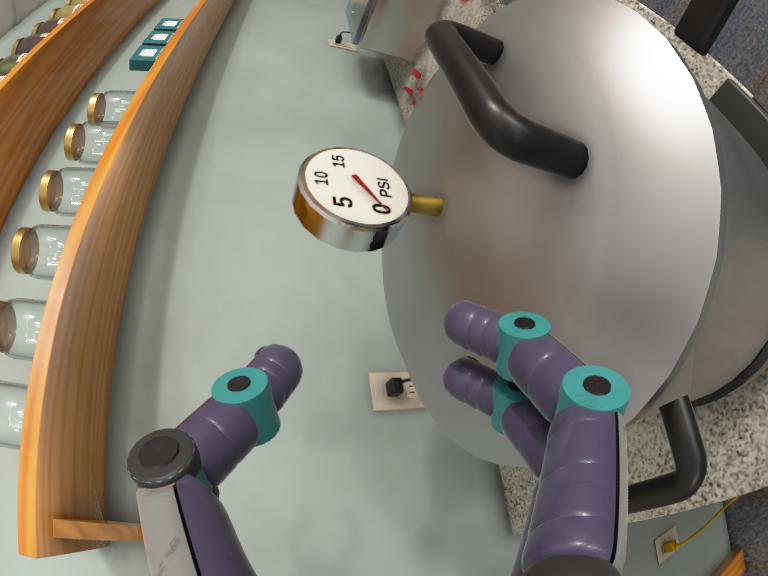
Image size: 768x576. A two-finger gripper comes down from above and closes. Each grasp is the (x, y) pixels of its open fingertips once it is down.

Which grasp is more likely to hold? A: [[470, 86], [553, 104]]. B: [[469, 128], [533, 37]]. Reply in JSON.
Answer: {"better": "B", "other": "finger_hits_object"}

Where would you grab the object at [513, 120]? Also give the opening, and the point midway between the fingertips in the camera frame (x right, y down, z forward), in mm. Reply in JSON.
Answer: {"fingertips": [[473, 143], [542, 40]], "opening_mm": 62, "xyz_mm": [57, -89, 162]}

